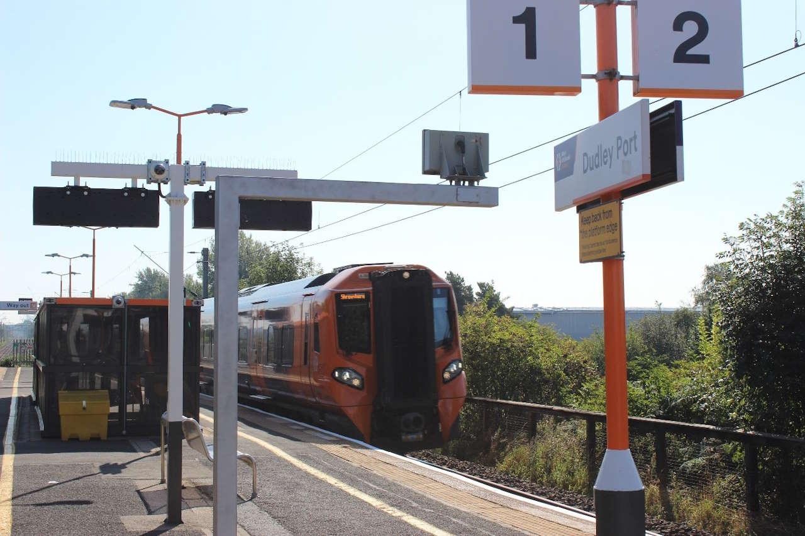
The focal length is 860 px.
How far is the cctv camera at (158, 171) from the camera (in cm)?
920.3
